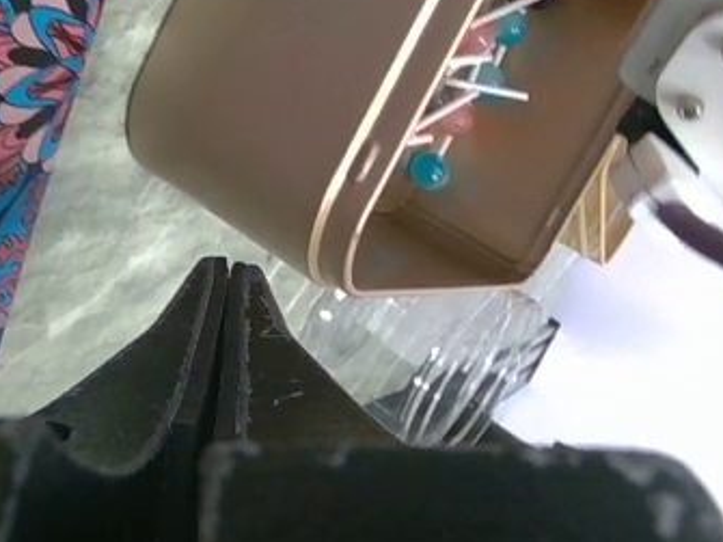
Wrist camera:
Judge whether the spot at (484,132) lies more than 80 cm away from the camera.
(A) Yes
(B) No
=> B
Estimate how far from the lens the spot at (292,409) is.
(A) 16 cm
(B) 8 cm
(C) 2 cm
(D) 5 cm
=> B
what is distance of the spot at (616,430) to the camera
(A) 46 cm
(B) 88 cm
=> B
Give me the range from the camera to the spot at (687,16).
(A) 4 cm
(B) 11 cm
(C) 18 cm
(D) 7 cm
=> C
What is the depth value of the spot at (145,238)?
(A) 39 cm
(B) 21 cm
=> B
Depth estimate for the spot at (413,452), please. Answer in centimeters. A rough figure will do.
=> 3 cm
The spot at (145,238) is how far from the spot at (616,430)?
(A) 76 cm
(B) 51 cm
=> A
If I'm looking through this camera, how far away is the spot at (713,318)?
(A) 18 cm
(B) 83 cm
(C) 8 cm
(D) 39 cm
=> B
